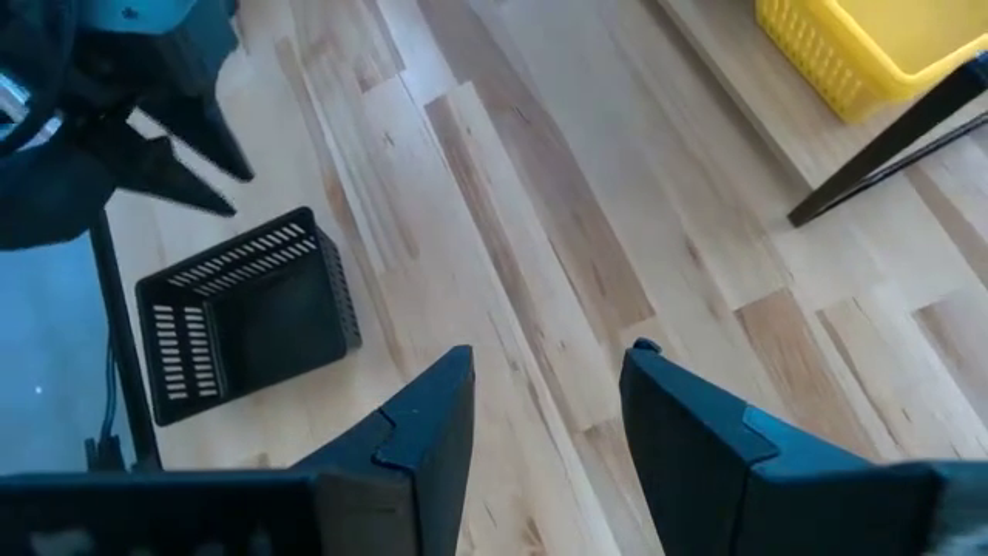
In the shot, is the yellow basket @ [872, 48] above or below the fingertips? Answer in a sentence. In the shot, the yellow basket @ [872, 48] is above the fingertips.
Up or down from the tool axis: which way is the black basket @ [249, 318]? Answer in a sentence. In gripper coordinates, pointing straight at the black basket @ [249, 318] requires the gripper to move down.
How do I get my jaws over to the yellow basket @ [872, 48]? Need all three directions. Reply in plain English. 0.168 meters right, 0.076 meters up and 0.169 meters forward in the hand's frame.
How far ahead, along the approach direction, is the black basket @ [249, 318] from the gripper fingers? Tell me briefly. Approximately 0.276 meters.
